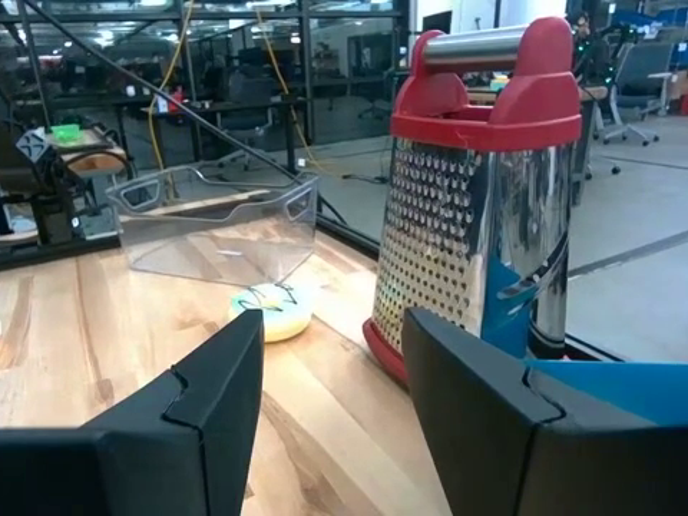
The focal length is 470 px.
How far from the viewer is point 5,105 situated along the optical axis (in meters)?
0.533

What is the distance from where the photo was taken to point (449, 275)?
312 mm

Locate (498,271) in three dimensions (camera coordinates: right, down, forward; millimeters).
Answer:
(93, 8, 295)

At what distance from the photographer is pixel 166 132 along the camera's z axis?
14.056 feet

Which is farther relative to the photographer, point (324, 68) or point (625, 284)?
point (324, 68)

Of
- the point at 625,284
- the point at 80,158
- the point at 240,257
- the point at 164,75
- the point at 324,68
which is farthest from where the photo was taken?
the point at 324,68

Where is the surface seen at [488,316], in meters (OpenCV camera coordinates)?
(0.089, 0.036, 0.303)

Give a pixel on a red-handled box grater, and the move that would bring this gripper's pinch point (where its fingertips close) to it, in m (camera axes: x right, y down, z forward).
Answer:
(482,187), offset (0.080, -0.060, 0.173)

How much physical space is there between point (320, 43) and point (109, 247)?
433.4 centimetres

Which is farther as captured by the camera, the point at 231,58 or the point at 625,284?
the point at 231,58

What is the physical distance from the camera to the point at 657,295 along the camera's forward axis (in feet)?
7.589

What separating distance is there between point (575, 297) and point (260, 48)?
340.6 centimetres

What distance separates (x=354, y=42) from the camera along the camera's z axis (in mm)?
4618

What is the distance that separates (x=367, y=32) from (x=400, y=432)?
16.123 ft

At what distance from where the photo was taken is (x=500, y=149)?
0.893ft

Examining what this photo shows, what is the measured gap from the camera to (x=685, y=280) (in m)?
2.463

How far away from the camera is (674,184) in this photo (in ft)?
13.148

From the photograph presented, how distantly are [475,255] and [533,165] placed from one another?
0.061m
